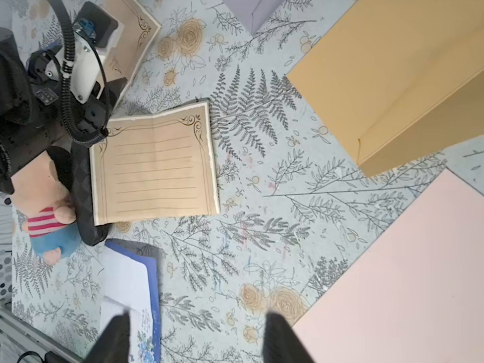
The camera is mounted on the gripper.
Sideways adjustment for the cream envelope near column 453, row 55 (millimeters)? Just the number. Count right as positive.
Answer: 202
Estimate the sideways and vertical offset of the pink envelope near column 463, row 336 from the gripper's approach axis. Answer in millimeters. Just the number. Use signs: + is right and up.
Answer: (209, -155)
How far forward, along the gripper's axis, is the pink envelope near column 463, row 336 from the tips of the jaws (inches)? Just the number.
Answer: 4.3
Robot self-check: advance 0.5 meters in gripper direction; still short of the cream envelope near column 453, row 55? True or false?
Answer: false
